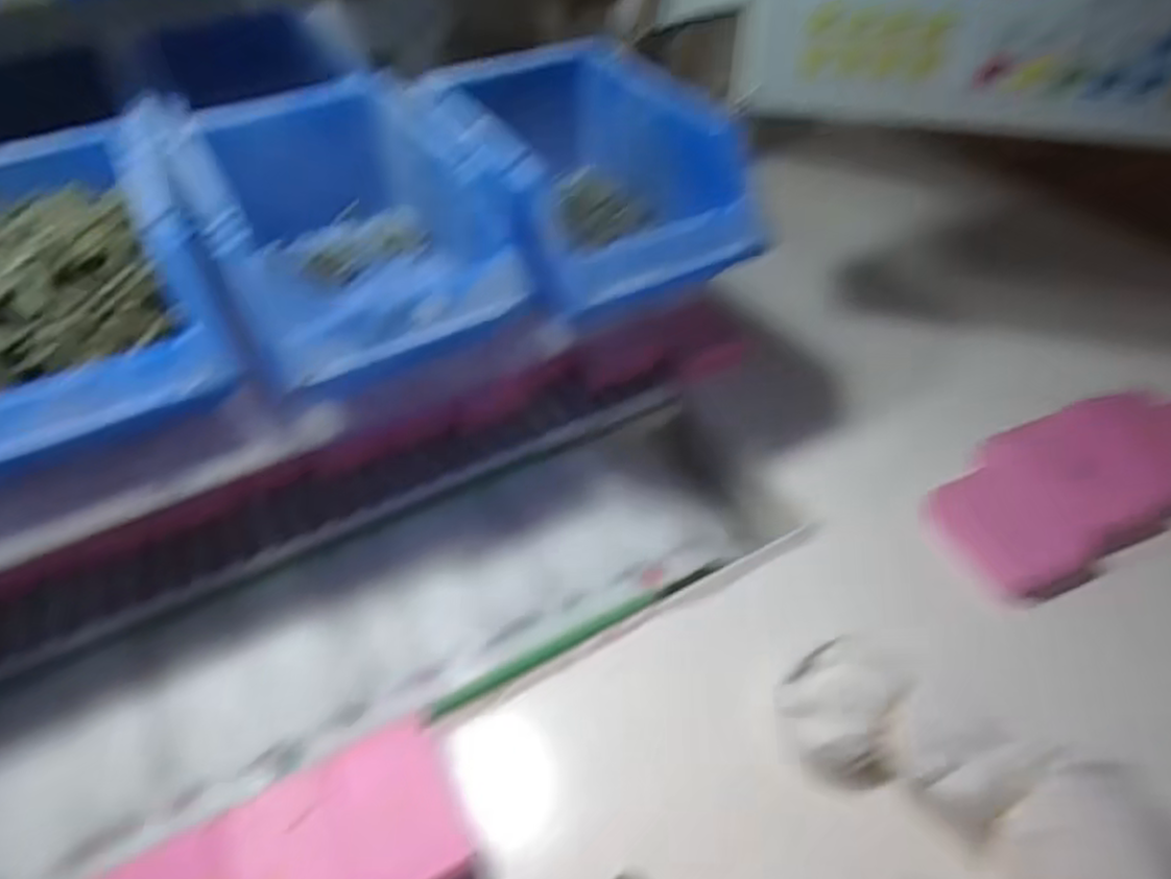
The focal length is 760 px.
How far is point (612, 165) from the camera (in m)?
0.383
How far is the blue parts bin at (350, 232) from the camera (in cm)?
38.5
